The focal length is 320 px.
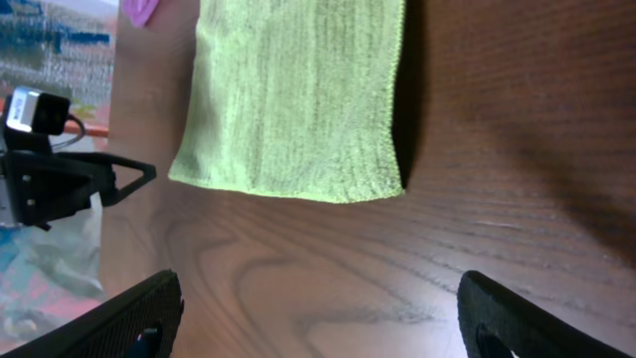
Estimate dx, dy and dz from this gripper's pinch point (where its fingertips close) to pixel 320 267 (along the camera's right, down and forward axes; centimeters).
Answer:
(0.4, 2.3, 11.4)

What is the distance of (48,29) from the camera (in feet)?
3.28

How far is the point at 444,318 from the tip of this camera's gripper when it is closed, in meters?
0.08

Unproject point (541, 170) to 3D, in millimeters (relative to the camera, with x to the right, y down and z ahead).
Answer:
(85, -3, 120)

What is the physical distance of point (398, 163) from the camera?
0.551 feet

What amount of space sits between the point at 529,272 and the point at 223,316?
271mm

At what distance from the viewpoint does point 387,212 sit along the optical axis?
0.564ft

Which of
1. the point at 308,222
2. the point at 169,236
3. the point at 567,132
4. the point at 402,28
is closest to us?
the point at 567,132

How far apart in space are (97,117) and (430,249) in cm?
125.9

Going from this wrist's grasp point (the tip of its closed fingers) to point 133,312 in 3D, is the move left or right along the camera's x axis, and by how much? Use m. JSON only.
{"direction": "left", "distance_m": 0.041}

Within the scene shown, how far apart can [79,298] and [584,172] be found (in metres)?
1.38

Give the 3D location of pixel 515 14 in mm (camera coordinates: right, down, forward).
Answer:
(81, -66, 130)

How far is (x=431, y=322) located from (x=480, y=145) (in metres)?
0.08

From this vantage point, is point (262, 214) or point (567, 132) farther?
point (262, 214)

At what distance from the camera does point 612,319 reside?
0.340 feet

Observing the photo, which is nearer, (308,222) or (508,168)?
(508,168)

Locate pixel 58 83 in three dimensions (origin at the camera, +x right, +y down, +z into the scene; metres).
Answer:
(-0.823, -0.302, 1.023)

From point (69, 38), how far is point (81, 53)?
5.2 centimetres

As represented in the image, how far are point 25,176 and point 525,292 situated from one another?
1.191 feet

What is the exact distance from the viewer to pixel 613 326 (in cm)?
10.3

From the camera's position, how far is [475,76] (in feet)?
0.46

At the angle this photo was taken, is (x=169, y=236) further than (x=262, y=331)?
Yes

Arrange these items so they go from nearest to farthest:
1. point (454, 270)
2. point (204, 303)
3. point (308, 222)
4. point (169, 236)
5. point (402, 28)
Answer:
point (454, 270) < point (402, 28) < point (308, 222) < point (204, 303) < point (169, 236)

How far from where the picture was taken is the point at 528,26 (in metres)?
0.13

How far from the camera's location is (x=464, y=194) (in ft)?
0.46

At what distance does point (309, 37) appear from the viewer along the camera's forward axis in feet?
0.73

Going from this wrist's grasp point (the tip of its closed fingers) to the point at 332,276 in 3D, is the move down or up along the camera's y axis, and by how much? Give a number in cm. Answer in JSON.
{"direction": "down", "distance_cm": 2.7}
